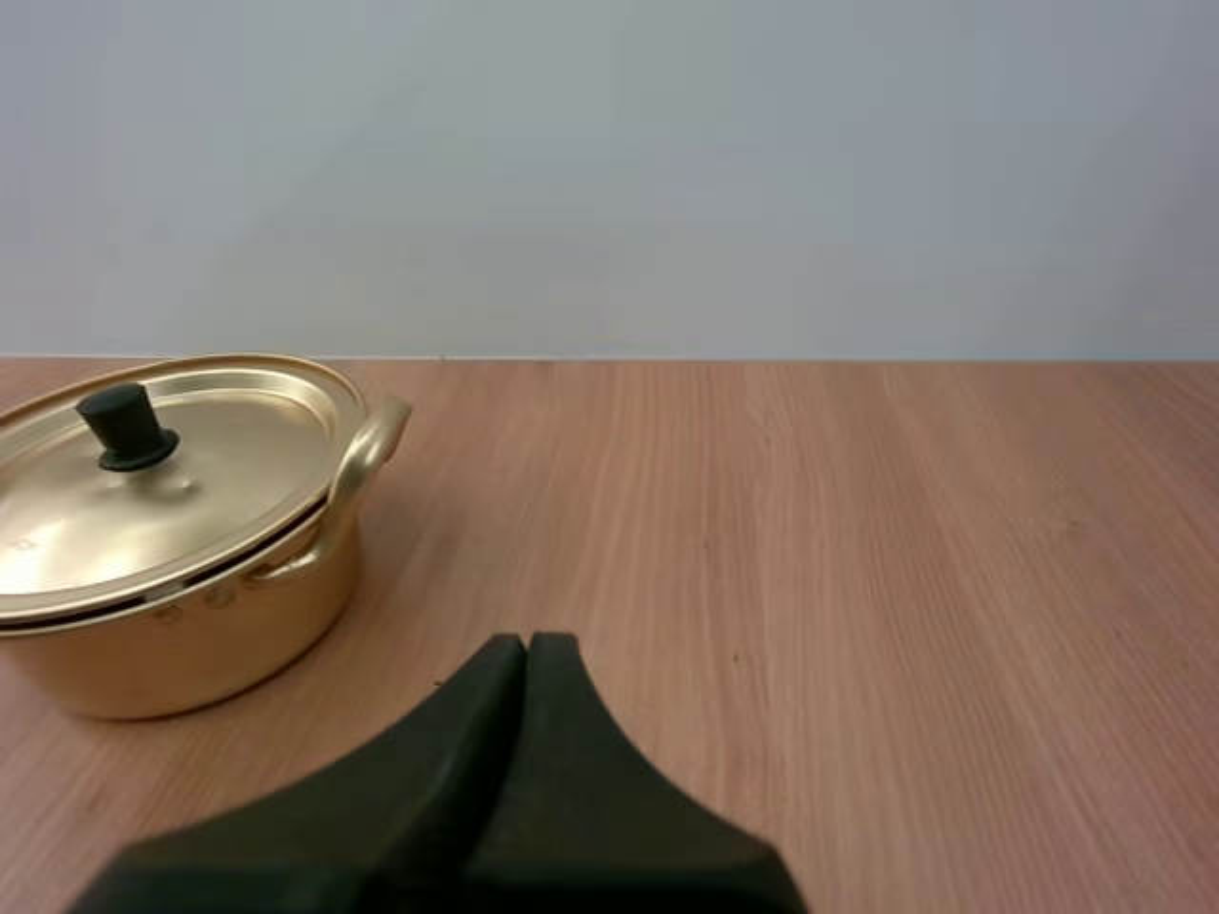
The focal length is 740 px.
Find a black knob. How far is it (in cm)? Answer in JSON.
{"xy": [120, 417], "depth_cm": 26.2}
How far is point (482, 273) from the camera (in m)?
0.47
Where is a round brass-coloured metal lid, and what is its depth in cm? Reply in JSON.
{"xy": [96, 537], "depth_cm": 24.3}
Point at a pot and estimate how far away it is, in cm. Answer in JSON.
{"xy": [179, 496], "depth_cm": 25.9}
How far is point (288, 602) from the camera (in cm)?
26.5
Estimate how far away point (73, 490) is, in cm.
26.1
